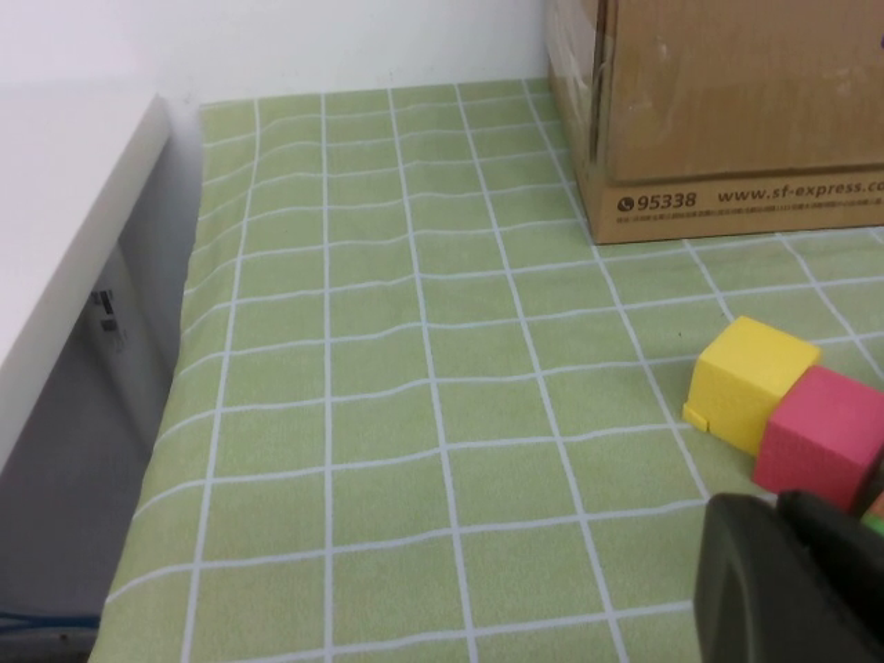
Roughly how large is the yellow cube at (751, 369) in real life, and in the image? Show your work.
True size ≈ 4.9 cm
Edges: (711, 431), (777, 330)
Size in the image = √((777 − 711)² + (431 − 330)²) = 121 px
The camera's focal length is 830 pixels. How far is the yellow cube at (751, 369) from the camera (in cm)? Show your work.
Depth = focal length × true size / size in the image = 830 × 4.9 / 121 = 33.6 cm
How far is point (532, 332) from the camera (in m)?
0.397
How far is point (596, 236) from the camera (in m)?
0.446
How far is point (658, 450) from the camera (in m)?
0.339
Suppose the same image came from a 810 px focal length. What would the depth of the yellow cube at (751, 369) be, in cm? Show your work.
Depth = focal length × true size / size in the image = 810 × 4.9 / 121 = 32.8 cm
